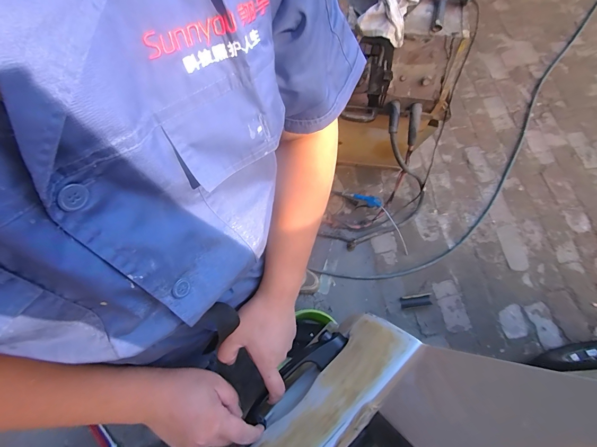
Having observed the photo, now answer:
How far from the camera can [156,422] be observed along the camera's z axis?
1.147ft

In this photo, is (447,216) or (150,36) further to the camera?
(447,216)

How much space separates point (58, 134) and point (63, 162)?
1.5cm

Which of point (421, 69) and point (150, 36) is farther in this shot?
point (421, 69)

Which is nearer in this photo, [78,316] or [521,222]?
[78,316]

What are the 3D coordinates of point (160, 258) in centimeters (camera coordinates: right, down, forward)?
(-10.2, 2.6, 22.0)

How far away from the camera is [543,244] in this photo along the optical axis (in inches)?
54.77

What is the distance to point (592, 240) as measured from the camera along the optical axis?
4.567 ft

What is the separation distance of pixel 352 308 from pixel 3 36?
4.361 feet

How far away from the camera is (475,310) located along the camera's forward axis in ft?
4.249

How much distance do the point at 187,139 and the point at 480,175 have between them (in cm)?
170.0

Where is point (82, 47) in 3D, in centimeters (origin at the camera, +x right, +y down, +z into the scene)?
(-9.9, -8.1, 13.7)

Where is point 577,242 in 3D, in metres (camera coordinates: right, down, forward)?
(1.308, 0.088, 1.401)

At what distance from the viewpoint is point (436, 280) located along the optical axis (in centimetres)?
135.0

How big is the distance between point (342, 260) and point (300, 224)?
1.064m

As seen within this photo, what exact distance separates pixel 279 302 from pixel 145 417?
0.664 ft

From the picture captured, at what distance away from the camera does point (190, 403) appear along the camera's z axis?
352 mm

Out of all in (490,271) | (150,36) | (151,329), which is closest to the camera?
(150,36)

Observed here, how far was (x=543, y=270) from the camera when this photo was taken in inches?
53.07

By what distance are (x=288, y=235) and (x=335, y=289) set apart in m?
1.010

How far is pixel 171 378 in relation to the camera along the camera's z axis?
35.9 cm

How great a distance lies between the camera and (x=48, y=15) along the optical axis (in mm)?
123

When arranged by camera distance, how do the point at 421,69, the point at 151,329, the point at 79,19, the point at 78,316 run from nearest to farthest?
the point at 79,19 → the point at 78,316 → the point at 151,329 → the point at 421,69
